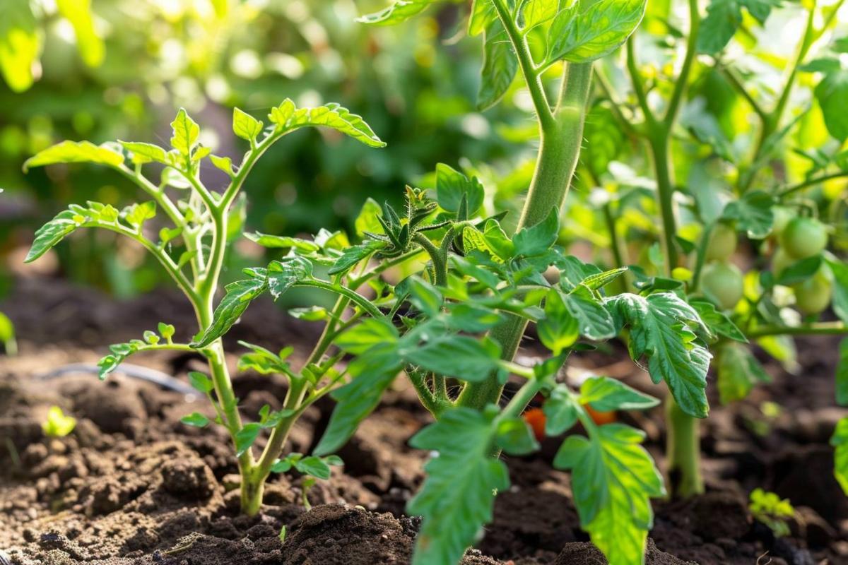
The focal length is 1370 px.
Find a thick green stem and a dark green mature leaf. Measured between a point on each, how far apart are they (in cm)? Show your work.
Thick green stem: at (541, 203), depth ~ 89.5 cm
Dark green mature leaf: at (666, 345), depth ~ 80.6 cm
Offset across the image ~ 11.0 cm
Depth offset = 89.5 - 80.6 = 8.9 cm
Distance = sqrt(offset across the image**2 + depth offset**2) = sqrt(11.0**2 + 8.9**2) = 14.1 cm
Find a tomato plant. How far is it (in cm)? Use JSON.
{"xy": [204, 268], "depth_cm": 95.9}
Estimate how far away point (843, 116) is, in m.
0.985
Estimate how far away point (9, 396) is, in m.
1.186
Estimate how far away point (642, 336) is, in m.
0.797
